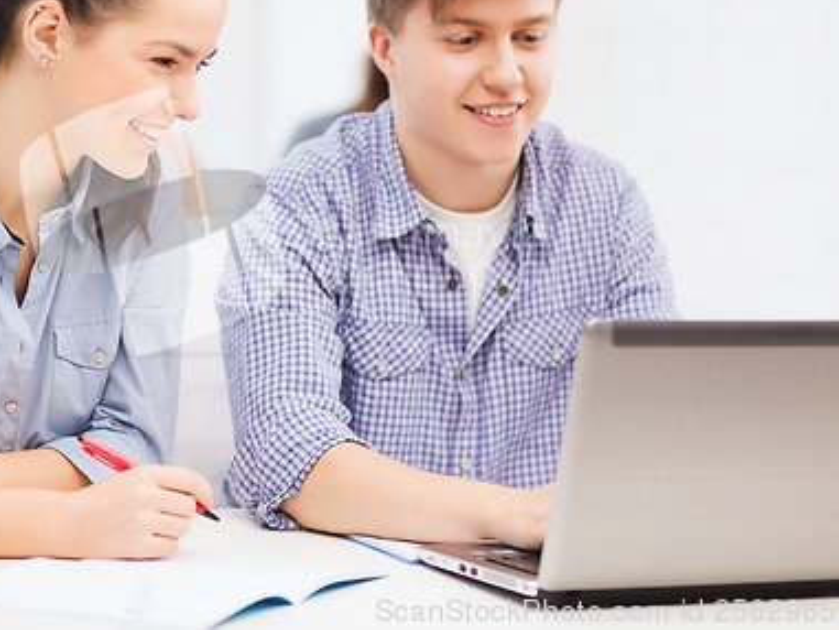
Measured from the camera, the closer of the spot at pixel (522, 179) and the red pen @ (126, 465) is the red pen @ (126, 465).
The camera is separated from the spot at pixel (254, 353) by 1.7 m.
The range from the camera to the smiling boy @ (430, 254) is 1.9 m.
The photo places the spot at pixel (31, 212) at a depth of 1.7 m.
